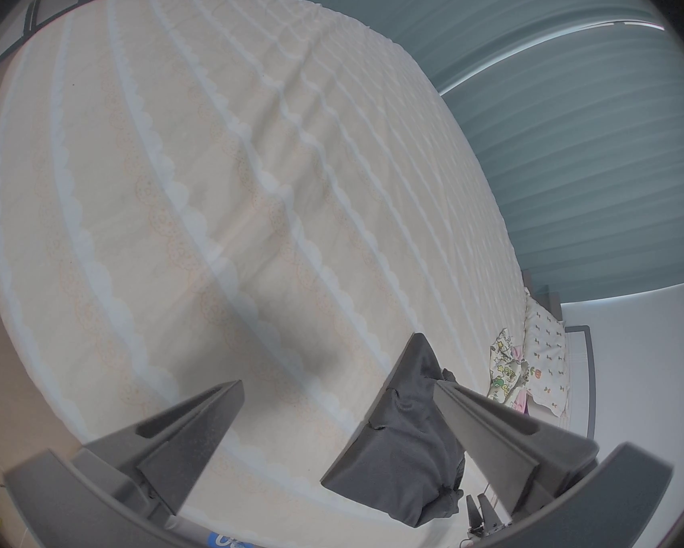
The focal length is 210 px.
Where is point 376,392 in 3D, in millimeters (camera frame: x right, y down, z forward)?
(39, 129, 206)

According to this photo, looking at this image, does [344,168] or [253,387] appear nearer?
[253,387]

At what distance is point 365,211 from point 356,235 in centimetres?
3.9

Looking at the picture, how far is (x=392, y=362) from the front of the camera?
9.03 inches

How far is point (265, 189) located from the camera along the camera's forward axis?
0.167 m

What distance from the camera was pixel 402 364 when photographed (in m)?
0.230

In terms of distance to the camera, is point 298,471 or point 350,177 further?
point 350,177

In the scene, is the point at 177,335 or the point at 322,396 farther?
the point at 322,396

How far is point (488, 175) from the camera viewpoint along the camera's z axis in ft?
3.804

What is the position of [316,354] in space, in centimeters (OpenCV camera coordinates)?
(-2.2, 7.0, 17.2)

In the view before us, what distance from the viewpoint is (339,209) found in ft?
0.722

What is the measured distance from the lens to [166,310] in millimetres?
108

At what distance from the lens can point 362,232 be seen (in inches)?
9.23

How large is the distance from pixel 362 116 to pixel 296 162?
188mm

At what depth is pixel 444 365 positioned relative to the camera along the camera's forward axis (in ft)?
0.994

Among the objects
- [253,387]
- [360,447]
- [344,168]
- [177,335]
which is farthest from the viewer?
[344,168]

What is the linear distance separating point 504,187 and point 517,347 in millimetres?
1093

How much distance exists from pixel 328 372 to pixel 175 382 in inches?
4.83

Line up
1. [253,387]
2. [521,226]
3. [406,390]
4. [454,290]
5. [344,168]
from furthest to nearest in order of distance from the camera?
[521,226] > [454,290] > [344,168] > [406,390] > [253,387]

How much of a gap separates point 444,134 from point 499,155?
0.860 m

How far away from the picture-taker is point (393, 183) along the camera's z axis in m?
0.298

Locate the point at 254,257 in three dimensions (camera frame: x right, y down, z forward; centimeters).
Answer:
(-6.7, -1.3, 15.2)

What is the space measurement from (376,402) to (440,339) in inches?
6.42
